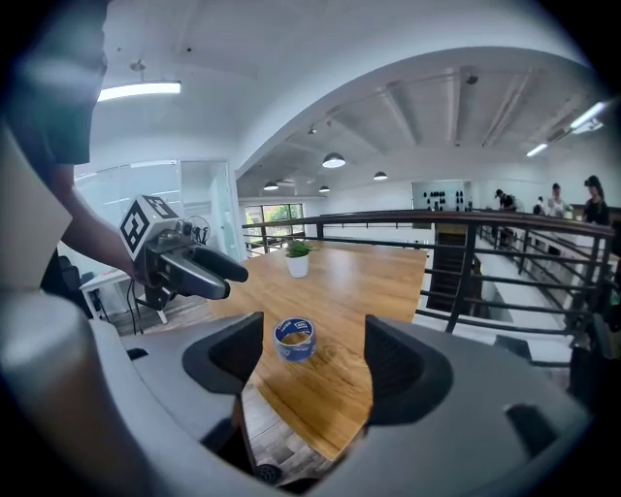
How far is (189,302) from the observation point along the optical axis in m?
1.82

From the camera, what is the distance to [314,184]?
22.140 ft

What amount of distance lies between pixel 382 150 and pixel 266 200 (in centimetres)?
515.3

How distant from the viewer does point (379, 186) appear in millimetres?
6043

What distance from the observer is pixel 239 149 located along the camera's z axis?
248.7 centimetres

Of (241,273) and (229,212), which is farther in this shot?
(229,212)

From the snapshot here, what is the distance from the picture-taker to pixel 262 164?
5160 mm

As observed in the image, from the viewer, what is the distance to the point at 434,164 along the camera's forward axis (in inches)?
166.40

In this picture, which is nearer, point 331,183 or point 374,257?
point 374,257

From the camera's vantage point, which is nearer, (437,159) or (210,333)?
(210,333)

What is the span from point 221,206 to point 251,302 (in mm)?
3460

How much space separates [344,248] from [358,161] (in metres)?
6.40

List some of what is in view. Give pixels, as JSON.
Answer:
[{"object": "black railing", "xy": [467, 261]}]

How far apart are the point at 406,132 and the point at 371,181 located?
2673mm

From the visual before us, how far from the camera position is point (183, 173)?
2239 mm

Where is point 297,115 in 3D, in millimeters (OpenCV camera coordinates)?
(-167, -1436, 1285)

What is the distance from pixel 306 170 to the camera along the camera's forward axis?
235.68 inches

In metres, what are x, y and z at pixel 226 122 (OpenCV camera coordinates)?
(-1.814, -2.599, 2.275)
